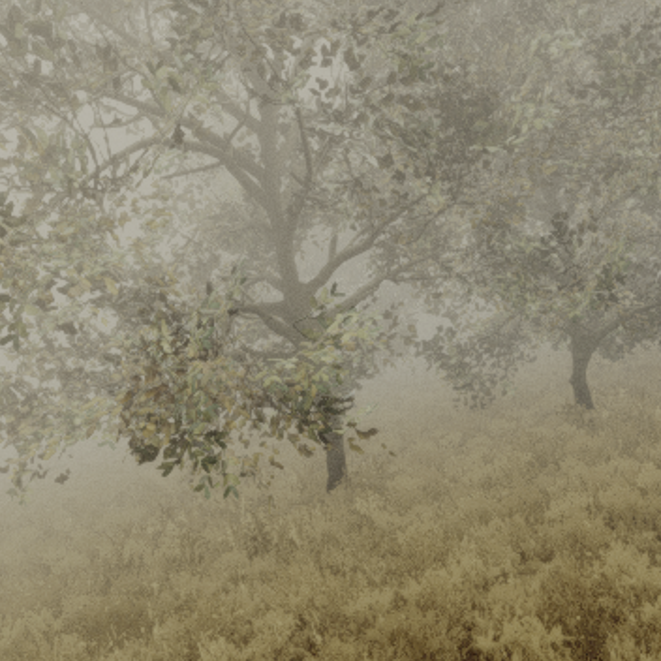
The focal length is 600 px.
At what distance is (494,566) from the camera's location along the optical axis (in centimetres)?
651

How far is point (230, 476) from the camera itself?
7.51 m

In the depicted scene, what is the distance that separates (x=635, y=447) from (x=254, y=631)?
7.82 metres

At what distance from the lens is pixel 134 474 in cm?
1821

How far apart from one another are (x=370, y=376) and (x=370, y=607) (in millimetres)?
9271

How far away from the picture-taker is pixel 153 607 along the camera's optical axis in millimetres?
6912

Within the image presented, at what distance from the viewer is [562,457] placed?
10.6 m

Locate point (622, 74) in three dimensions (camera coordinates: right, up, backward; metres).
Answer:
(4.34, 3.80, -9.11)

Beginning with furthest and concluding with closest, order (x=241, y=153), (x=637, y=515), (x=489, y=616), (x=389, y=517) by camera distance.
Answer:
(x=241, y=153) → (x=389, y=517) → (x=637, y=515) → (x=489, y=616)

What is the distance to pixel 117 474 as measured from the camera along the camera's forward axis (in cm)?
1886

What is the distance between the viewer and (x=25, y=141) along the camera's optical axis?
24.4 ft

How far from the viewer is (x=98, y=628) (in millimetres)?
6548

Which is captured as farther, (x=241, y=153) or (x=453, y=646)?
(x=241, y=153)

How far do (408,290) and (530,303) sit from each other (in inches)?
864

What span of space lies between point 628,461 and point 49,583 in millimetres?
8714

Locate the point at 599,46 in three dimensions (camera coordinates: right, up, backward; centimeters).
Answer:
(439, 463, -998)

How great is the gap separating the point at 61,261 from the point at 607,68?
8907 millimetres

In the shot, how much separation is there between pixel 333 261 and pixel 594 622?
7606 millimetres

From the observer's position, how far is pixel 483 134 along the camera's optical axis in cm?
906

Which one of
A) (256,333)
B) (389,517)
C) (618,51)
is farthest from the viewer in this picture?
(256,333)

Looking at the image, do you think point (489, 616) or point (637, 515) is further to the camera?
point (637, 515)

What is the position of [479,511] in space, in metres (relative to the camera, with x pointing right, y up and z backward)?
(2.00, -2.46, -8.12)

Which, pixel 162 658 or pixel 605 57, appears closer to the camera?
pixel 162 658
